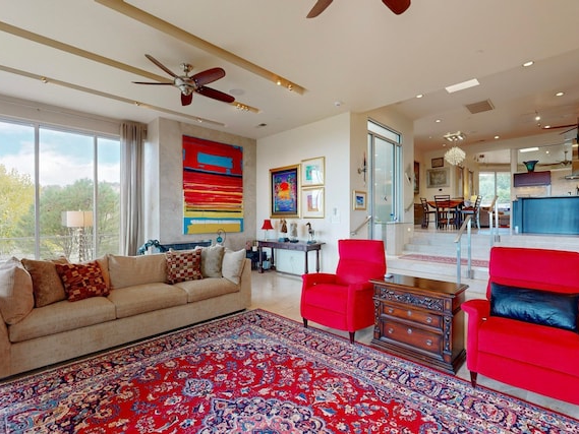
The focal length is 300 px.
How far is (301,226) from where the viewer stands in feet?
21.3

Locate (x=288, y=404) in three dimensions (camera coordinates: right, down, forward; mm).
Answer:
(-5, 1326, 2130)

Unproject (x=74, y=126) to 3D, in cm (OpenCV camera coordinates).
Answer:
(-391, -165, 562)

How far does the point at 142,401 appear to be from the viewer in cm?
219

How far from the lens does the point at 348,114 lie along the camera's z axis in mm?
5537

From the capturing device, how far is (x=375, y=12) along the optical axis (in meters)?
2.79

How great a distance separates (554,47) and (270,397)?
4654 millimetres

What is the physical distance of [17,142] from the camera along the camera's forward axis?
16.8 ft

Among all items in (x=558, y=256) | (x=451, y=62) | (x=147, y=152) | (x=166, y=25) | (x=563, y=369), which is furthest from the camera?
(x=147, y=152)

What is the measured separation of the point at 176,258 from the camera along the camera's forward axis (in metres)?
4.02

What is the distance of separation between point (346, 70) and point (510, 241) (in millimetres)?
4880

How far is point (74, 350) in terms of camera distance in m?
2.83

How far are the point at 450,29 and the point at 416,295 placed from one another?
2709mm

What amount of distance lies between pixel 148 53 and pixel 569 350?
478cm

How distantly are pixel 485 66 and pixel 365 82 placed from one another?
1516mm

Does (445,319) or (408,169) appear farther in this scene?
(408,169)

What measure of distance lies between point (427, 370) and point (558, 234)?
6771 millimetres

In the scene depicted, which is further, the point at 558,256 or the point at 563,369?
the point at 558,256

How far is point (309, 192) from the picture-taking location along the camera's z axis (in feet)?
20.6

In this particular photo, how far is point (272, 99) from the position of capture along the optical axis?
5.00 meters

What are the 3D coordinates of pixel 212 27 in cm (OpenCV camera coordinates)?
(-79, -193, 310)

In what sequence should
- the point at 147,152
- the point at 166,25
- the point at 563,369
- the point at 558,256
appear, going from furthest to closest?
the point at 147,152, the point at 166,25, the point at 558,256, the point at 563,369

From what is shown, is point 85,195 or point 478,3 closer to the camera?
point 478,3
